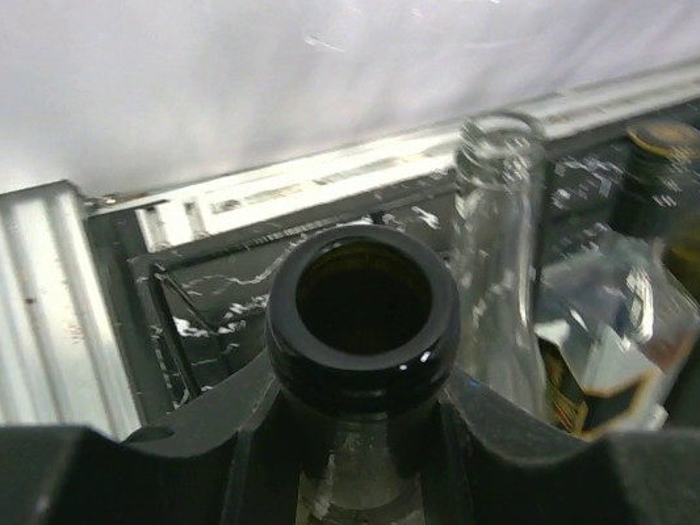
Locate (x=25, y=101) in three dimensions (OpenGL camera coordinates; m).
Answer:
(-0.172, 0.085, -0.278)

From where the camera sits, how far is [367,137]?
0.457m

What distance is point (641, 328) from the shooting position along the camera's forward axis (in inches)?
9.60

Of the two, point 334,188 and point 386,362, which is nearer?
point 386,362

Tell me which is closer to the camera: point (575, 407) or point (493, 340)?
point (493, 340)

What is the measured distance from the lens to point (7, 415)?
1.119ft

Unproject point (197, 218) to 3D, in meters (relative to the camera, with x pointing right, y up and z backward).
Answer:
(-0.120, 0.034, -0.410)

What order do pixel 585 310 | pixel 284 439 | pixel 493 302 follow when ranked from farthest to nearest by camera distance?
pixel 585 310 > pixel 493 302 > pixel 284 439

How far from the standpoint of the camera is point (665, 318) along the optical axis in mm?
244

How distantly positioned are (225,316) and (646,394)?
0.277m

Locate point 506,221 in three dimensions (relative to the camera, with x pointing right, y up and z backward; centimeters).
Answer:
(5.7, 1.5, -18.7)

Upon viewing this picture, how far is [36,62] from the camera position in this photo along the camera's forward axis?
0.252 metres

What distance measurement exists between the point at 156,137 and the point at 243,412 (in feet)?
1.021

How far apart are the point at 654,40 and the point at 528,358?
1.328 ft

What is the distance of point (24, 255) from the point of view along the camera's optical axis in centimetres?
36.6

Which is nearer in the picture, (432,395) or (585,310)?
(432,395)

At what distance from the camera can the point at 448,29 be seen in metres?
0.338

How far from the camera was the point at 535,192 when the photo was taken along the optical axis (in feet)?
0.600

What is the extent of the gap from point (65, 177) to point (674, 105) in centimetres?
55.2

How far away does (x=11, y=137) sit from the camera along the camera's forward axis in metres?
0.304

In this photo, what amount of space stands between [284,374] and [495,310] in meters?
0.149

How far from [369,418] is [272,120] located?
0.330m

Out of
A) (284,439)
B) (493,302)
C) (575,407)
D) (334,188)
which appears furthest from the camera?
(334,188)
